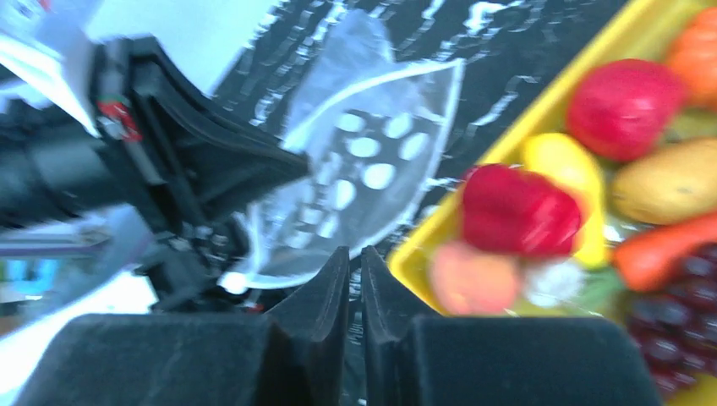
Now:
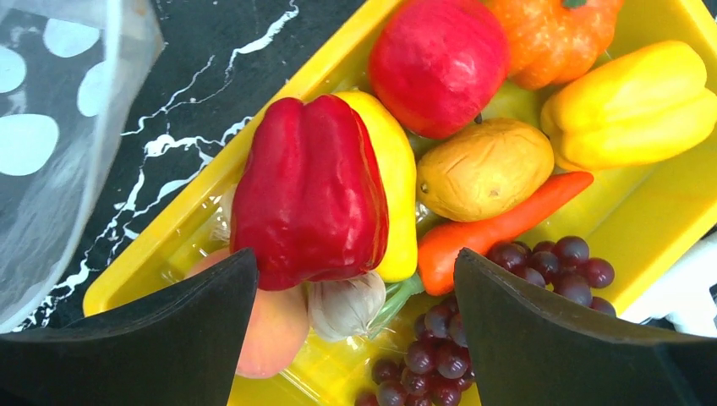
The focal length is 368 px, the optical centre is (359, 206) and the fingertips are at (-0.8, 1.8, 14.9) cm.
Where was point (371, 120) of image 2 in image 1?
[560, 156]
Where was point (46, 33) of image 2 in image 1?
[386, 128]
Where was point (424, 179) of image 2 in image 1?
[619, 190]
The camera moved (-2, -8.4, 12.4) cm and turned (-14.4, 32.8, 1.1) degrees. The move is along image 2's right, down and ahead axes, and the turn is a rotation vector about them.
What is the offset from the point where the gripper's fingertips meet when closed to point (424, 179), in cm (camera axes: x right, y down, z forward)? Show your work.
Same point in image 1: (619, 190)
Lens distortion: small
Without the rotation = (619, 190) rotated by (14.4, -32.8, -1.1) degrees = (377, 102)
Parallax in y = 102 - 179 = -77 px
Pixels from centre = 102 - 206 = -104 px
Depth = (focal length × move down - pixels from centre × move ahead) / parallax = (368 × (-8.4) - (-104) × 12.4) / (-77) = (-3091.2 - (-1289.6)) / (-77) = -1801.6 / (-77) = 23.4 cm
Right of the camera = (x - centre x) × depth / focal length = (424 - 359) × 23.4 / 368 = 4.1 cm
Down from the camera = (y - centre y) × depth / focal length = (179 - 206) × 23.4 / 368 = -1.7 cm
From the fingertips = (right, down, depth) - fingertips = (4.1, -1.7, 23.4) - (-0.8, 1.8, 14.9) = (4.9, -3.5, 8.5) cm
Between the fingers? no
